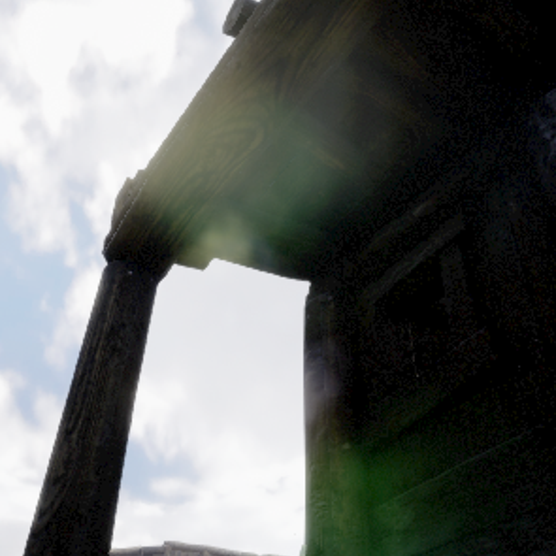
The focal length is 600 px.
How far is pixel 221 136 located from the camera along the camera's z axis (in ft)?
12.0

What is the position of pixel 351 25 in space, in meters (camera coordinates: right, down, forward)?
(0.37, -1.30, 3.22)

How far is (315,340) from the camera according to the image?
5.31 m

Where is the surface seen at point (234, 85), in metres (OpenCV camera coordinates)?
(-0.26, -1.09, 3.49)

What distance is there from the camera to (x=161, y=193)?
401 centimetres

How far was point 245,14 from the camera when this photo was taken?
144 inches

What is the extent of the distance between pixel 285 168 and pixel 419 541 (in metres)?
2.96

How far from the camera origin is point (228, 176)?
389cm

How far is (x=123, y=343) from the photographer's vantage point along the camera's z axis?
13.0ft

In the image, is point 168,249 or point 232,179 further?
point 168,249

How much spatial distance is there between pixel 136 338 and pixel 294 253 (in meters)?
2.13

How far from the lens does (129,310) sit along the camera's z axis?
13.6ft

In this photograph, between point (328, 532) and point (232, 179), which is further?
point (328, 532)

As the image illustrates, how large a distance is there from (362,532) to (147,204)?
274 centimetres

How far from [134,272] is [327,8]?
2202 mm

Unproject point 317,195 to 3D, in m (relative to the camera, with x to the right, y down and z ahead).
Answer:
(0.33, -0.72, 5.38)

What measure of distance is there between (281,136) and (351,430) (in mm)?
2307

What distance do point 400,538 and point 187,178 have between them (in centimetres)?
276

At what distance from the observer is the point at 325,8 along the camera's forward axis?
3.13 metres

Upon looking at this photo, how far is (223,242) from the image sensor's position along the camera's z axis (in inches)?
209
